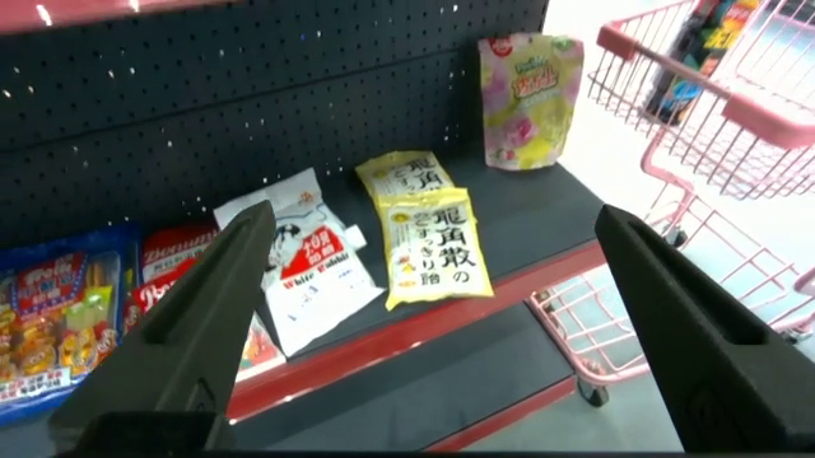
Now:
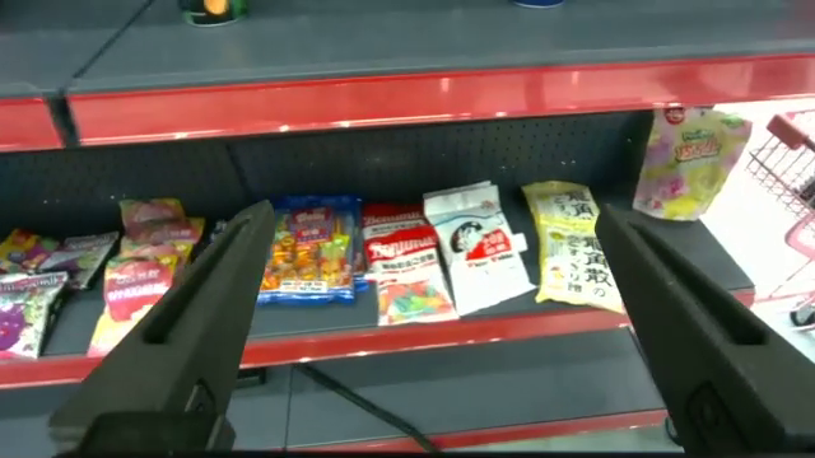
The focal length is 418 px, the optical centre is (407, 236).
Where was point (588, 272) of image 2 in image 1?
[445, 255]
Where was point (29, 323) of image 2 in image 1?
out of view
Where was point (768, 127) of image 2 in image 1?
[598, 42]
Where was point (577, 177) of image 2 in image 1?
[416, 142]
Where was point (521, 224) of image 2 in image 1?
[356, 214]
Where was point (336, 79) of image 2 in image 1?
out of view
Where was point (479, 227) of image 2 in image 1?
[296, 230]
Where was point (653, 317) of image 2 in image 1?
on the gripper
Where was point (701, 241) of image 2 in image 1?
[564, 186]
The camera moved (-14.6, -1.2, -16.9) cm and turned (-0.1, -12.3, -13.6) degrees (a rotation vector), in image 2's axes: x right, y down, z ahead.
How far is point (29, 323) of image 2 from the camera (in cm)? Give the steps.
Match in image 1: out of view, so can't triangulate
Depth: about 64.3 cm
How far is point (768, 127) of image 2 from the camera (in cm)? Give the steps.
Match in image 1: (598, 42)
Lens distortion: small
Without the rotation = (598, 42) rotated by (0.1, 12.3, 13.6) degrees = (770, 82)
Shift in y = 82 - 127 = -45 px
Pixels from centre = 82 - 236 = -154 px
Depth = (focal length * move down - pixels from centre * move ahead) / shift = (418 * (-1.2) - (-154) * (-16.9)) / (-45) = (-501.6 - 2602.6) / (-45) = -3104.2 / (-45) = 69.0 cm
